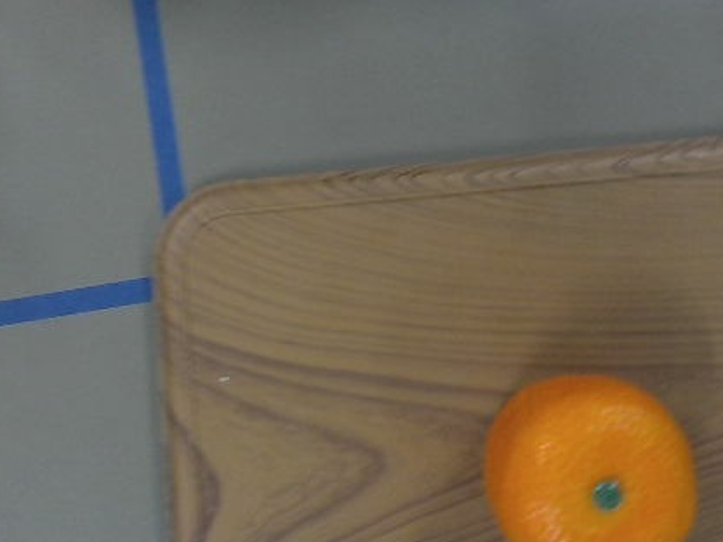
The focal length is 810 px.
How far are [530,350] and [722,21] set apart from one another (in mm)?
160

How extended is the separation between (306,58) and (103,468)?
18.5 centimetres

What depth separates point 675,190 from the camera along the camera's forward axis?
1.050 ft

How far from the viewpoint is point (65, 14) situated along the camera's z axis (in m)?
0.326

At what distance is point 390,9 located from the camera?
0.331 meters

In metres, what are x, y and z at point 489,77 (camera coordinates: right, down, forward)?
(0.053, -0.080, 0.332)

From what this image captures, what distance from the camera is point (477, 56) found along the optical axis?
33.2cm

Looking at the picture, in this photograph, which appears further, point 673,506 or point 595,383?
point 595,383

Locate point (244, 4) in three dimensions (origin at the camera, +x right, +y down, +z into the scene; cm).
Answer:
(-4.8, -11.0, 32.9)

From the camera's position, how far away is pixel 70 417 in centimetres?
32.3

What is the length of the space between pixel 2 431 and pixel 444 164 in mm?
206

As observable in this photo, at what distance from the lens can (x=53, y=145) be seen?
325 millimetres

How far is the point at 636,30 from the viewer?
1.098 feet

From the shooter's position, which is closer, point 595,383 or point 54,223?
point 595,383

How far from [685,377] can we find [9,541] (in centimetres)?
27.3

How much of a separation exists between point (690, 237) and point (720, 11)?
3.88 inches

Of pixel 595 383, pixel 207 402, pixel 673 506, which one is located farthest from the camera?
pixel 207 402

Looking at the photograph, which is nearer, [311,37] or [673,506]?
[673,506]

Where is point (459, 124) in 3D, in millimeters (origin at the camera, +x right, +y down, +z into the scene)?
(40, -60, 331)

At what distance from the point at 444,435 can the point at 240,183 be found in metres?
0.127

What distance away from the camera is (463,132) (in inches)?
13.03

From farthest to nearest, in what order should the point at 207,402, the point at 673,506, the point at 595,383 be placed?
the point at 207,402 > the point at 595,383 > the point at 673,506

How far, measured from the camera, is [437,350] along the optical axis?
0.316 metres
